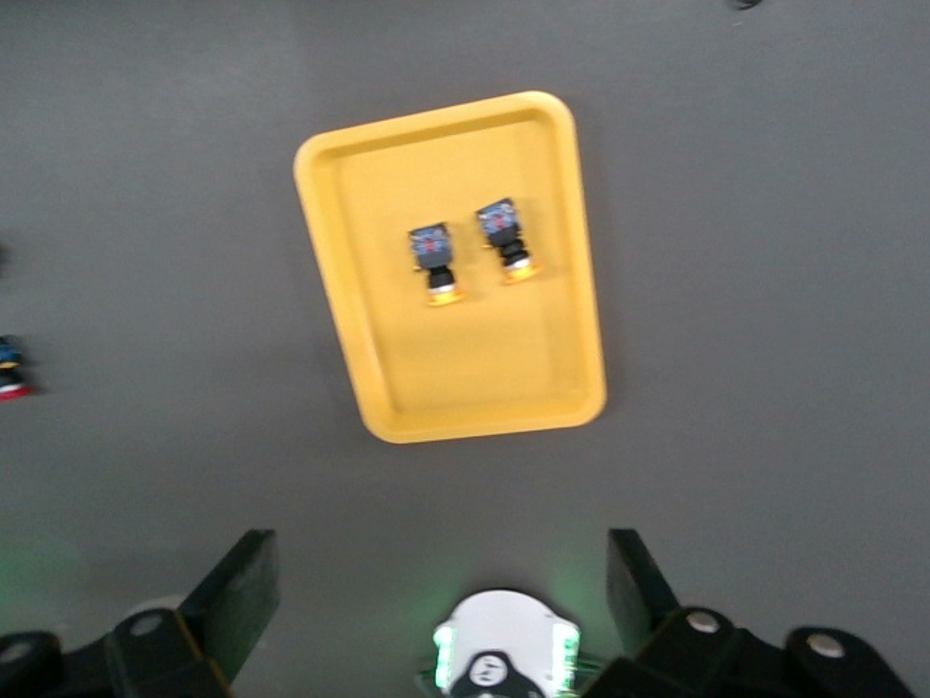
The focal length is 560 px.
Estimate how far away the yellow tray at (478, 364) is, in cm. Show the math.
Physical size ≈ 33.3 cm
Opposite edges: (427, 112), (486, 436)
Size in pixels = √((486 − 427)² + (436 − 112)²) = 329 px
Depth = focal length × physical size / size in pixels = 560 × 33.3 / 329 = 56.7 cm
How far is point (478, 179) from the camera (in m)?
0.545
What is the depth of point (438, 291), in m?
0.560
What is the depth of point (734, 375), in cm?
58.6
